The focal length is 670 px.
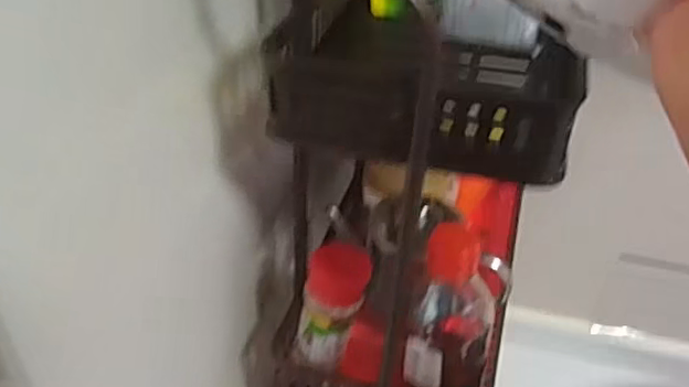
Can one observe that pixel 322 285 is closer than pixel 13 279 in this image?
No

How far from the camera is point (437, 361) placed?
0.434 meters

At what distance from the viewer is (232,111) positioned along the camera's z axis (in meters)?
0.413

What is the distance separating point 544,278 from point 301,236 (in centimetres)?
50.6

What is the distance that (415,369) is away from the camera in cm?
45.1

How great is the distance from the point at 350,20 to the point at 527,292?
594mm

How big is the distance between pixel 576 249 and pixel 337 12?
0.592 metres

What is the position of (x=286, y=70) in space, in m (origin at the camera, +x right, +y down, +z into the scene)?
(-0.030, -0.065, 0.361)

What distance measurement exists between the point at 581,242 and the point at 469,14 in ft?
1.784

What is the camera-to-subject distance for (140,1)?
0.321 meters

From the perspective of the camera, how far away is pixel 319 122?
15.06 inches

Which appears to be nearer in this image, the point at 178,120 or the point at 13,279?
the point at 13,279

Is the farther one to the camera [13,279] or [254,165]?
[254,165]

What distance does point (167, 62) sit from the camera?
34.5 cm

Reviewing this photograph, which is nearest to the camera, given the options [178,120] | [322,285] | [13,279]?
[13,279]

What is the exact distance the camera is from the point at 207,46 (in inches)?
14.51

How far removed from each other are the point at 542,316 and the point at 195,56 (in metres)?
0.675

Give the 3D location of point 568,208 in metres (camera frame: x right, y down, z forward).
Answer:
(0.297, 0.021, 0.871)

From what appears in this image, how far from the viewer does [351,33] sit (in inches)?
16.57

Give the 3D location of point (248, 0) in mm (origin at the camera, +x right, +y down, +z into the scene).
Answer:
(-55, -113, 406)

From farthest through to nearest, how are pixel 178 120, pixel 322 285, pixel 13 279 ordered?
1. pixel 322 285
2. pixel 178 120
3. pixel 13 279

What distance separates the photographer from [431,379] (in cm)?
44.5

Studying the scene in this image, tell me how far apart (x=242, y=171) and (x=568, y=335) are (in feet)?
1.932
